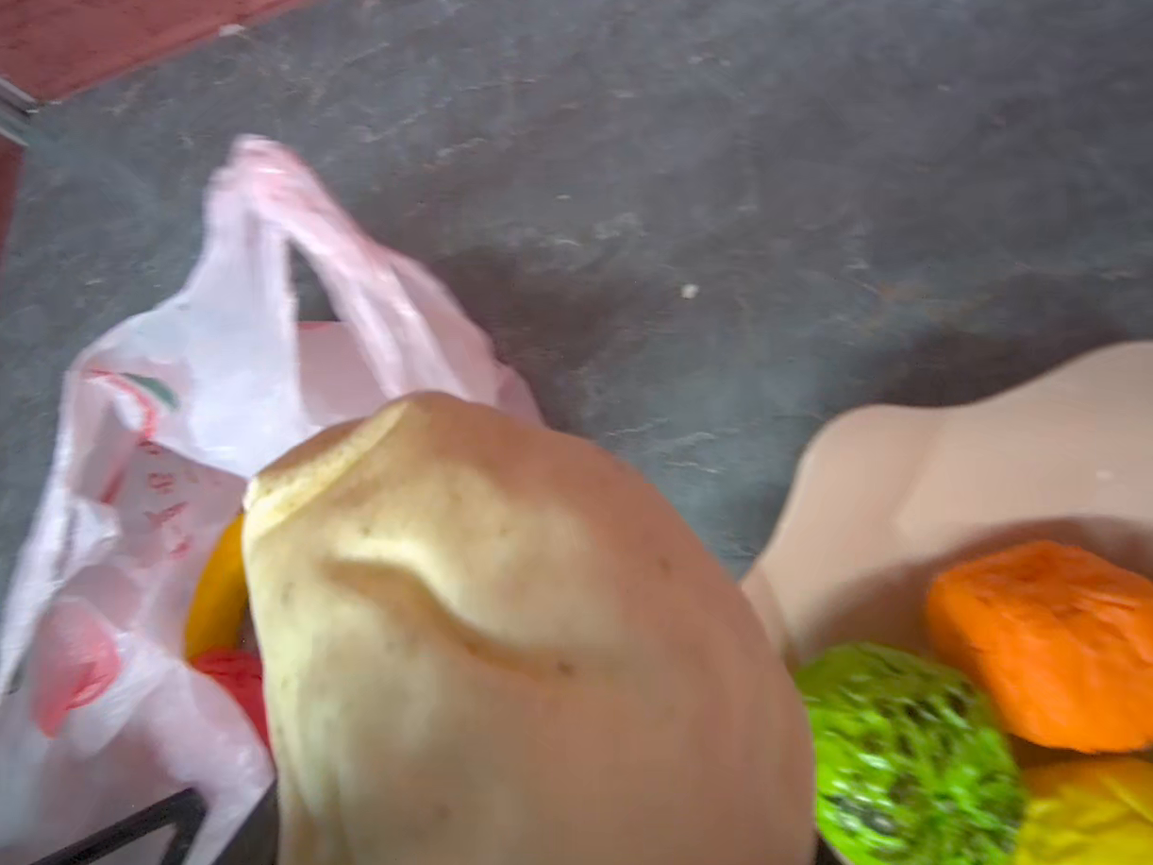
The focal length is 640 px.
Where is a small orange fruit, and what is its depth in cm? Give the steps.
Position in the image: (1061, 629)
Edge pixels: (1020, 735), (1087, 552)
Size in pixels = sqrt((1087 - 1020)^2 + (735 - 552)^2) = 195 px
Physical size ≈ 6.5 cm
Depth = focal length * physical size / size in pixels = 640 * 6.5 / 195 = 21.3 cm
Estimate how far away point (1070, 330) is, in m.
0.273
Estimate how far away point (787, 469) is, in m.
0.305
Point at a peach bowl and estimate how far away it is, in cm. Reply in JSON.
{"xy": [1129, 456], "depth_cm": 22.5}
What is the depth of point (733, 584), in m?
0.082
